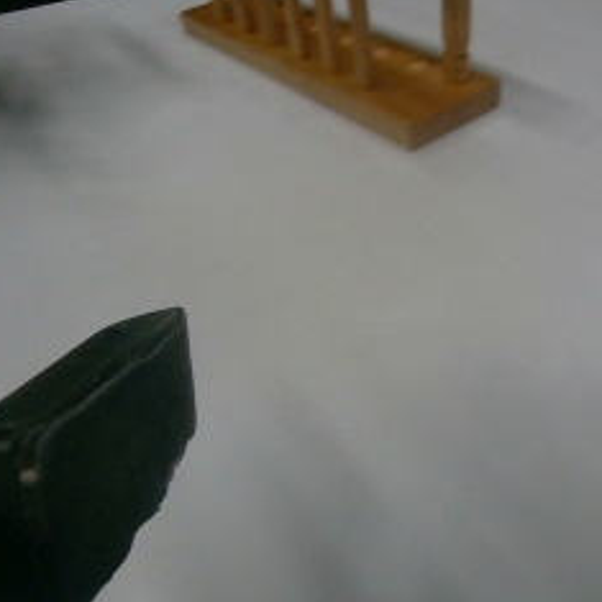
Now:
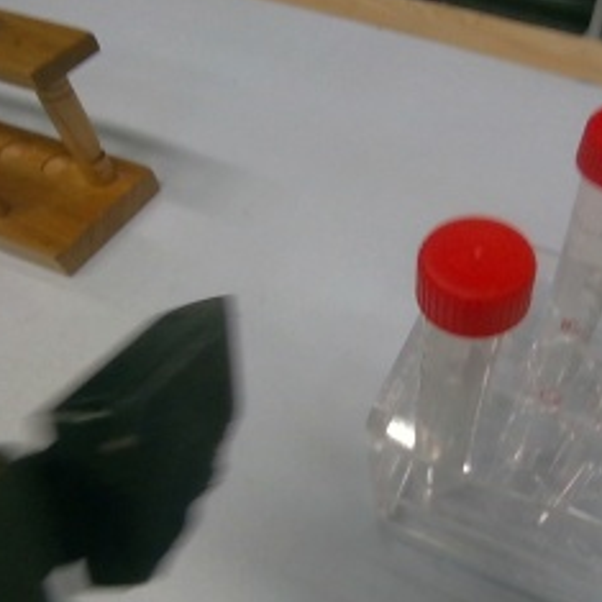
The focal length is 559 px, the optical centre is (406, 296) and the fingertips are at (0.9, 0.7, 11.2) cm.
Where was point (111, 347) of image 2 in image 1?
[441, 211]
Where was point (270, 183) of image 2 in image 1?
out of view
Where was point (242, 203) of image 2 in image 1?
[581, 130]
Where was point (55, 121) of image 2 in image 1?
[446, 8]
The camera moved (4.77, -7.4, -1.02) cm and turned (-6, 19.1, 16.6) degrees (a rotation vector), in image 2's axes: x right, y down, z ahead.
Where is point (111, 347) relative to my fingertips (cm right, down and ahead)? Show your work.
Match in image 1: (441, 211)
Lens distortion: small
With the camera's turn undone = (441, 211) rotated by (6, -19.1, -16.6) degrees = (215, 166)
Disparity in y = 166 - 347 = -181 px
Pixels from centre = 166 - 296 = -130 px
Depth = (focal length * move down - pixels from centre * move ahead) / disparity = (559 * (-7.4) - (-130) * (-1.02)) / (-181) = (-4136.6 - 132.6) / (-181) = -4269.2 / (-181) = 23.6 cm
Right of the camera = (x - centre x) * depth / focal length = (111 - 406) * 23.6 / 559 = -12.5 cm
Down from the camera = (y - centre y) * depth / focal length = (347 - 296) * 23.6 / 559 = 2.2 cm
Offset = (right, down, depth) - fingertips = (-12.5, 2.2, 23.6) - (0.9, 0.7, 11.2) = (-13.4, 1.5, 12.4) cm
If I closed now, would that point be between the fingertips? no
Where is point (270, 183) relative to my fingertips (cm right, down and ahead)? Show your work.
Match in image 1: out of view, so can't triangulate
Estimated depth: about 30.1 cm
Right of the camera = (x - centre x) * depth / focal length = (270 - 406) * 30.1 / 559 = -7.3 cm
Down from the camera = (y - centre y) * depth / focal length = (183 - 296) * 30.1 / 559 = -6.1 cm
Offset = (right, down, depth) - fingertips = (-7.3, -6.1, 30.1) - (0.9, 0.7, 11.2) = (-8.2, -6.8, 18.9) cm
If I closed now, would that point be between the fingertips? no
